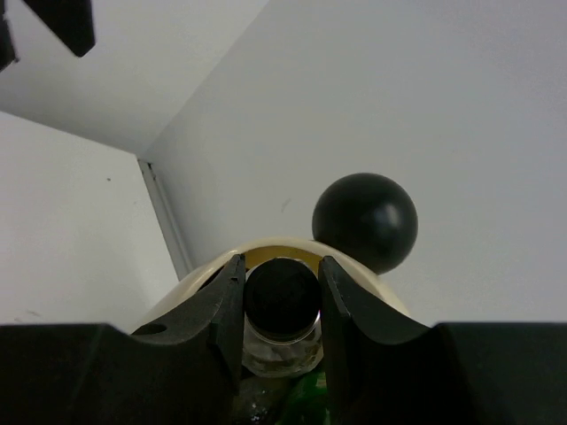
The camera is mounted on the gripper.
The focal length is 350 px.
If your eyes travel down the frame, which of the ball ear or the black cap near x=282, y=291 is the final one they meet?
The black cap.
A robot reported the black cap near x=282, y=291 as the less distant object compared with the ball ear. Was that report accurate?
Yes.
Moving straight at a fixed speed, which of the ball ear or the black cap near x=282, y=291 would take the camera more seconds to touch?
The ball ear.
